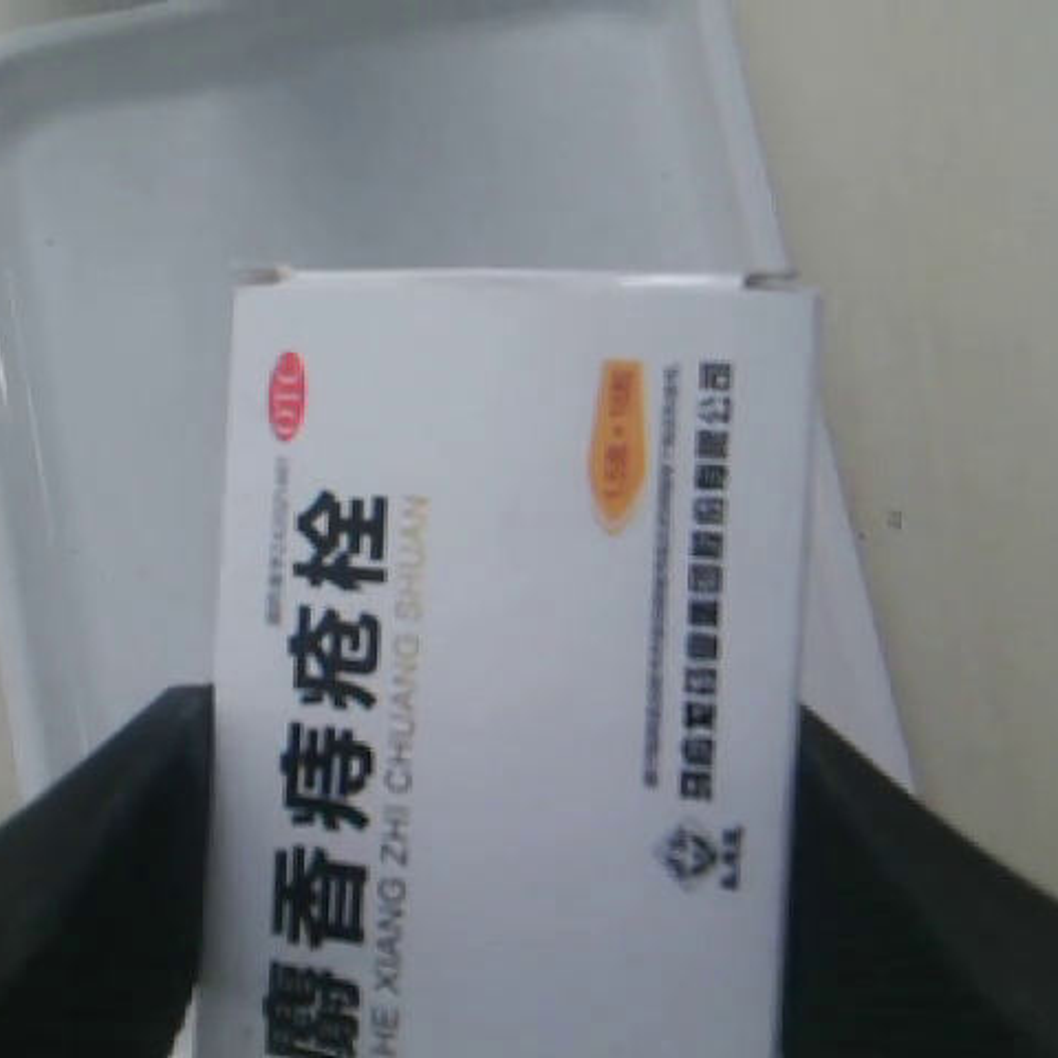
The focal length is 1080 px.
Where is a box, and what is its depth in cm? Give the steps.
Location: (516, 490)
Opposite edges: (216, 654), (795, 681)
Size in the image = √((795 − 216)² + (681 − 654)²) = 580 px
Physical size ≈ 5.8 cm
Distance from the camera = focal length × physical size ÷ size in the image = 1080 × 5.8 ÷ 580 = 10.8 cm
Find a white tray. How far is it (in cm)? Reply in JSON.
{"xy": [120, 159], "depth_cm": 27.3}
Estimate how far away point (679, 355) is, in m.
0.104
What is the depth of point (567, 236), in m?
0.264
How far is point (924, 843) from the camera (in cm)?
8.6
